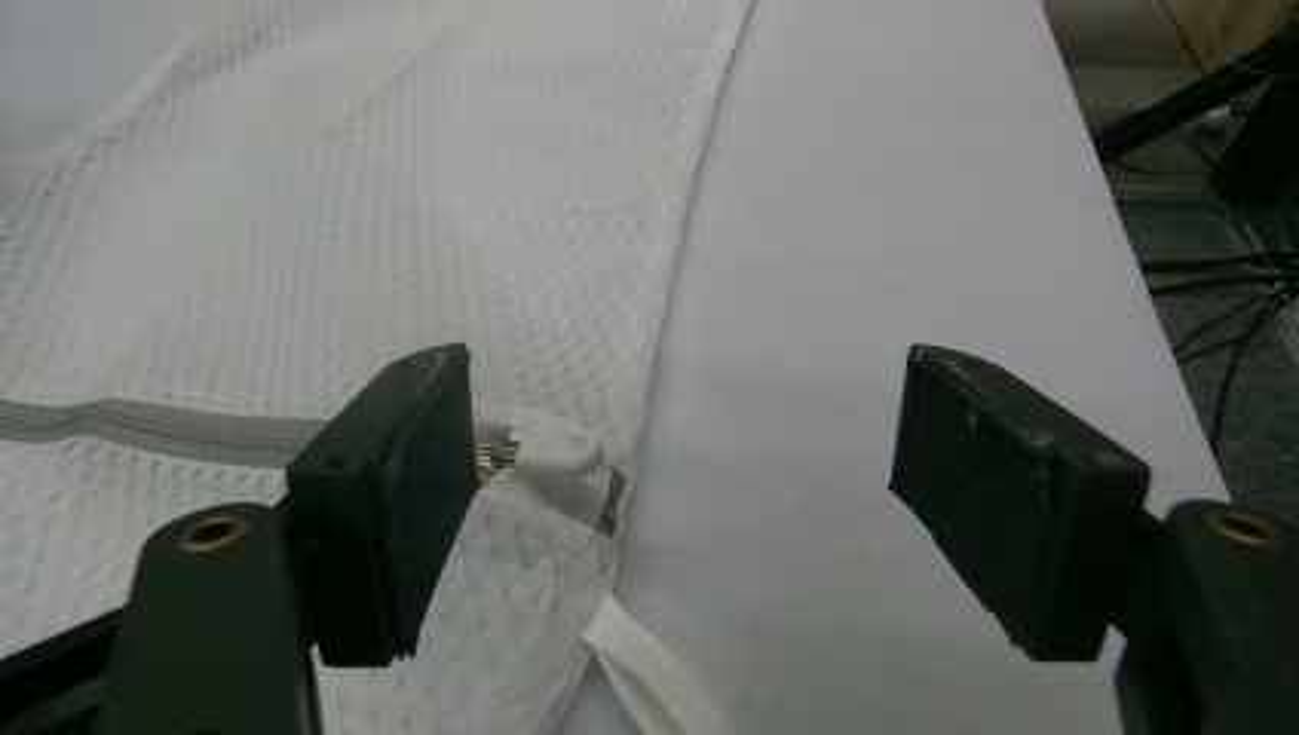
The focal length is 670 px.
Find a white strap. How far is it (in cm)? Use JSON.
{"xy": [651, 675], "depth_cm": 13.3}
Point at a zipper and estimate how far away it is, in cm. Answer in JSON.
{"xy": [139, 424], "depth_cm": 18.9}
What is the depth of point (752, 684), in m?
0.131
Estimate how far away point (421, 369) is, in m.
0.094
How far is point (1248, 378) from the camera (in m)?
1.004
